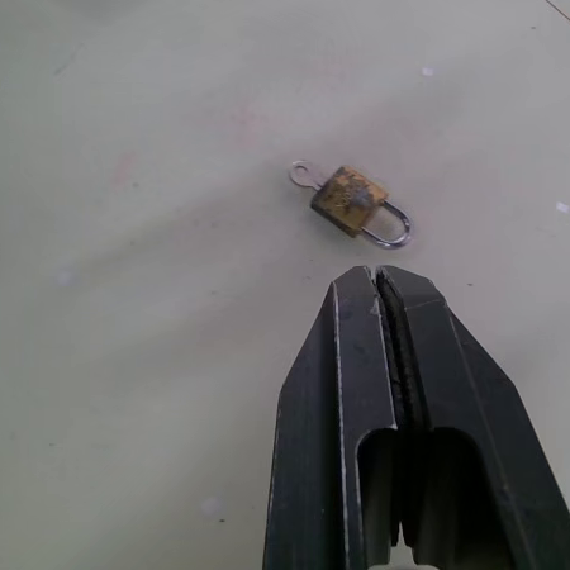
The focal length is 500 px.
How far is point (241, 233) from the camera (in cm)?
19.3
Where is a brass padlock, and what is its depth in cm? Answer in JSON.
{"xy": [348, 199], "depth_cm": 19.6}
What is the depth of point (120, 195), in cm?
19.5
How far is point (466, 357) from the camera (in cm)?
6.8
